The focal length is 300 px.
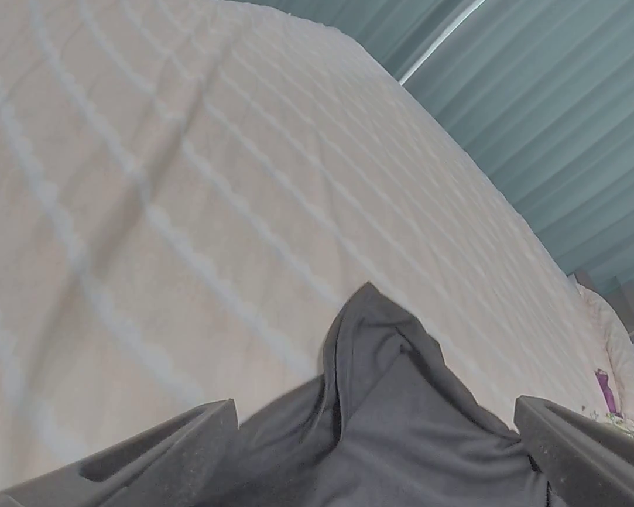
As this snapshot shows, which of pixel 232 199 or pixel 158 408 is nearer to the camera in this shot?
pixel 158 408

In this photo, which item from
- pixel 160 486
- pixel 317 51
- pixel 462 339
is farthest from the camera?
pixel 317 51

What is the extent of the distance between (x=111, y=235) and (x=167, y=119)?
0.15 metres

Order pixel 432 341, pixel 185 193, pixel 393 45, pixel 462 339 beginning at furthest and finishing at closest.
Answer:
pixel 393 45
pixel 462 339
pixel 432 341
pixel 185 193

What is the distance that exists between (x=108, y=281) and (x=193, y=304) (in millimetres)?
62

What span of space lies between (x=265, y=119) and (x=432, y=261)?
1.040 feet

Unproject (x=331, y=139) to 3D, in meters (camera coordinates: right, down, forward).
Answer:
(0.020, -0.183, 0.471)

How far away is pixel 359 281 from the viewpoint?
326mm

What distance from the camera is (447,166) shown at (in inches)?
30.19

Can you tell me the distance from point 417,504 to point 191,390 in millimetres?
205

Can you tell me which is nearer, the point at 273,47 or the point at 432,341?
the point at 432,341

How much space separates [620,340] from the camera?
774 mm

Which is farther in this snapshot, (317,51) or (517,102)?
(517,102)

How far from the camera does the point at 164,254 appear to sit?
0.743 feet

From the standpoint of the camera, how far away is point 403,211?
47.1cm

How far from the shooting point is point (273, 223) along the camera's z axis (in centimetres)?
30.5

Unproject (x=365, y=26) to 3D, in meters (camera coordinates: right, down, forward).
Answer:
(0.196, -1.115, 1.263)

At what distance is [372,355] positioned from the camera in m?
0.27

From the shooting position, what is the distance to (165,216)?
24.3cm

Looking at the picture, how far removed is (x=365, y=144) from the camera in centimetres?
53.2

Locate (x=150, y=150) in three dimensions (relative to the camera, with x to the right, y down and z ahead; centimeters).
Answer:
(-15.7, -9.4, 26.3)

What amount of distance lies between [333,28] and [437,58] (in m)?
0.54

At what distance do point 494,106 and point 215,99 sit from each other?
1337 mm
